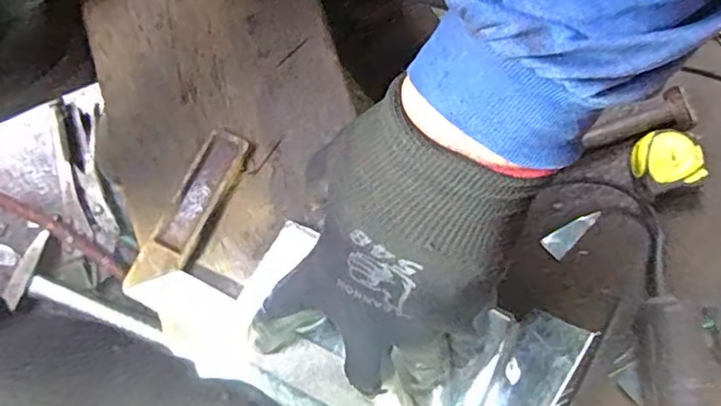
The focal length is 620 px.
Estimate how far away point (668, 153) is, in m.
0.63
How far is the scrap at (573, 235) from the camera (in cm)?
66.0
